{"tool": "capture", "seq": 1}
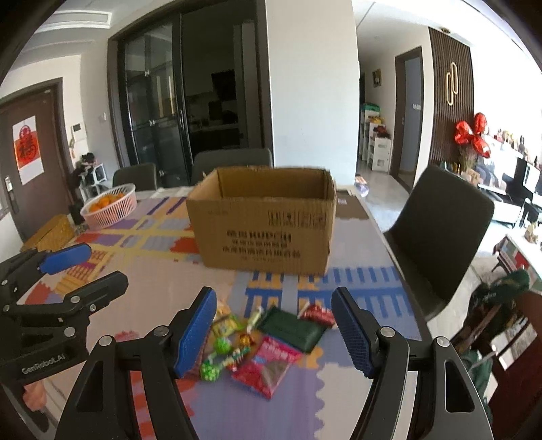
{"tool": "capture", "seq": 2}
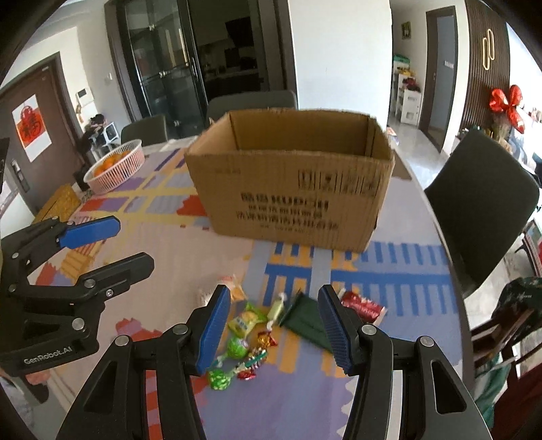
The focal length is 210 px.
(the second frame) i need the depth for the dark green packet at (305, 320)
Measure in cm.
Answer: Its depth is about 22 centimeters.
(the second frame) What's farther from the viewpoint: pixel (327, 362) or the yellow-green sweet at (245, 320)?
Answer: I'd go with the yellow-green sweet at (245, 320).
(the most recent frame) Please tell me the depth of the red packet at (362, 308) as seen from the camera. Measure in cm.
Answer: I'd say 21 centimeters.
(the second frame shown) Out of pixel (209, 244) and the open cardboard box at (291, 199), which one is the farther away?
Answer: It would be pixel (209, 244).
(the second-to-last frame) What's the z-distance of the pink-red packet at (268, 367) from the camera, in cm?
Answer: 21 centimeters or so.
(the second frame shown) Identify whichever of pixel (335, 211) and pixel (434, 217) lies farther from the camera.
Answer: Looks like pixel (434, 217).
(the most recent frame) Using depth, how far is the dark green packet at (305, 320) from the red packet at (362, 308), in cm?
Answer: Somewhere around 7 centimeters.
